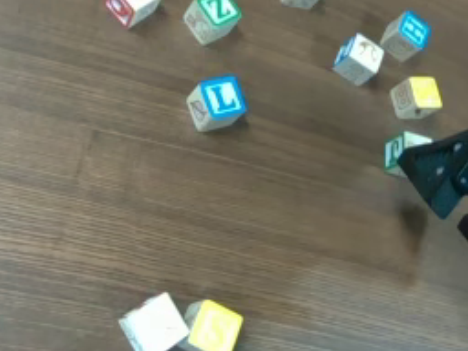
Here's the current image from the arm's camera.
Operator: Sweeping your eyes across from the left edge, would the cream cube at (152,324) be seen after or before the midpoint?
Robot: Before
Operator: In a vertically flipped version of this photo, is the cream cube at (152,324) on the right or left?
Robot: Left
